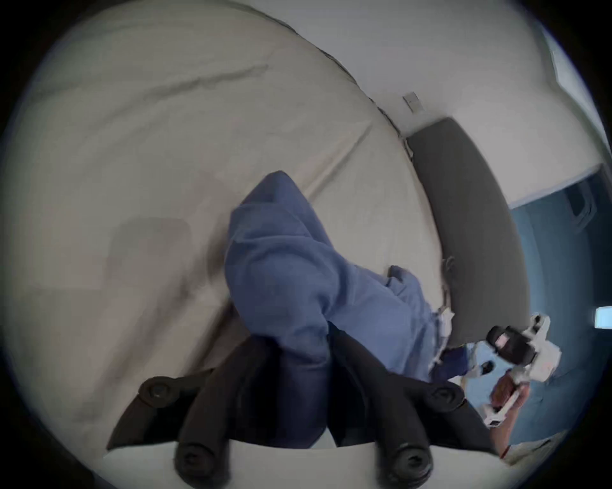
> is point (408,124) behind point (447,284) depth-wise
Yes
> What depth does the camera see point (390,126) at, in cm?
92.9 centimeters
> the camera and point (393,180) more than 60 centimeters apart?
No
